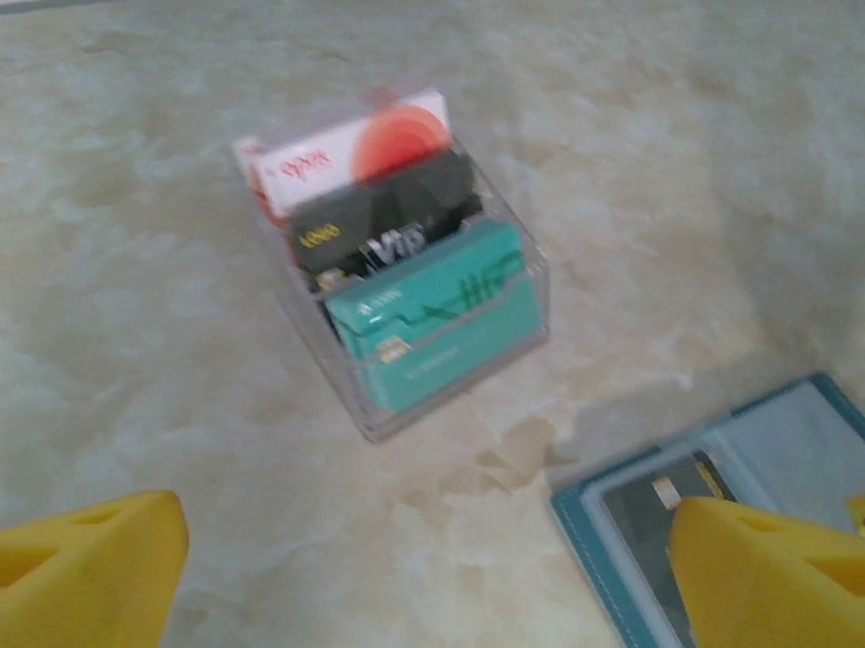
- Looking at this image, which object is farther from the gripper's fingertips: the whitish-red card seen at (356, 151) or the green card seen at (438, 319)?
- the whitish-red card
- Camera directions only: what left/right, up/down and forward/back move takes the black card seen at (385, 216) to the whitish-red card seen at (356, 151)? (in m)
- 0.013 m left, 0.028 m up, 0.002 m back
